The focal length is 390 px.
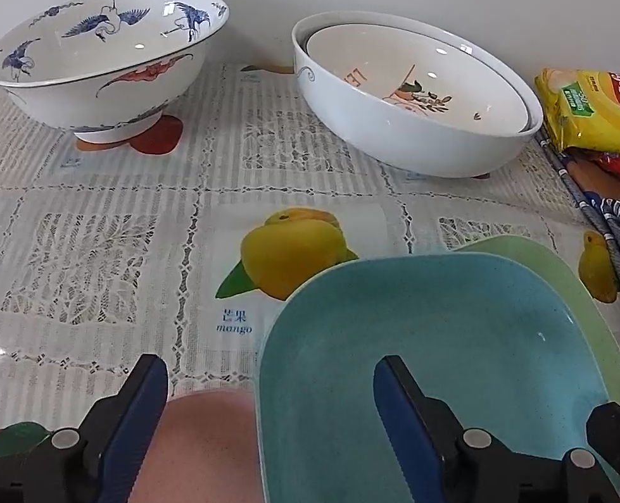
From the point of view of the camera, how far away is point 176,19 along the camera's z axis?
0.27 m

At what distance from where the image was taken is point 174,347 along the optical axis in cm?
16.9

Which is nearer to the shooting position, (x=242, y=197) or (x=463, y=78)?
(x=242, y=197)

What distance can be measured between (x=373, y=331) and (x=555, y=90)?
34.4 cm

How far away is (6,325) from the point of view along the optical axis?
6.10 inches

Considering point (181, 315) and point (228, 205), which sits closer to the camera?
point (181, 315)

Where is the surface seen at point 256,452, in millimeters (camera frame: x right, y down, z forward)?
(-19, 77, 134)

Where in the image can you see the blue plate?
(436, 392)

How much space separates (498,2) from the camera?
1.045 feet

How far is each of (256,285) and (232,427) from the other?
77mm

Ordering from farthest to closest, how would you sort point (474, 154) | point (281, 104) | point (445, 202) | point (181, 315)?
1. point (281, 104)
2. point (445, 202)
3. point (474, 154)
4. point (181, 315)

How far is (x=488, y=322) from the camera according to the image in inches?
6.00

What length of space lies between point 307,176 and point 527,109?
184 millimetres

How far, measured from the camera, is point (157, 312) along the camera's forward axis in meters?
0.18

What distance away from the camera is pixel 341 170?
26.1cm

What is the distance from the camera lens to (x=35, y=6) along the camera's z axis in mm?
252

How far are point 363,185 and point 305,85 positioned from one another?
0.08 metres

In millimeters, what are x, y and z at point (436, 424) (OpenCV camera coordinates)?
(29, 38, 77)
